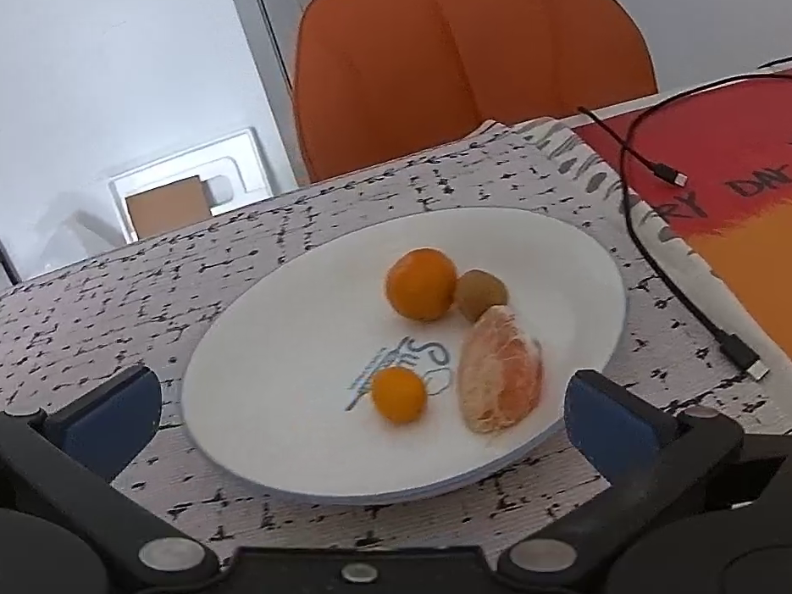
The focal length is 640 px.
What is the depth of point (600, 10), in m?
0.76
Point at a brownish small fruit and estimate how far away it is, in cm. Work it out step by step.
Location: (479, 291)
Endpoints: (455, 306), (500, 280)
Apparent size = sqrt((500 - 455)**2 + (306 - 280)**2) = 52 px
Physical size ~ 2.5 cm
Depth = focal length * physical size / apparent size = 640 * 2.5 / 52 = 30.8 cm
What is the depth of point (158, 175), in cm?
177.9
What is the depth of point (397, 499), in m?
0.20
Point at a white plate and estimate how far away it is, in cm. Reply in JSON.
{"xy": [278, 405], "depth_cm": 29.2}
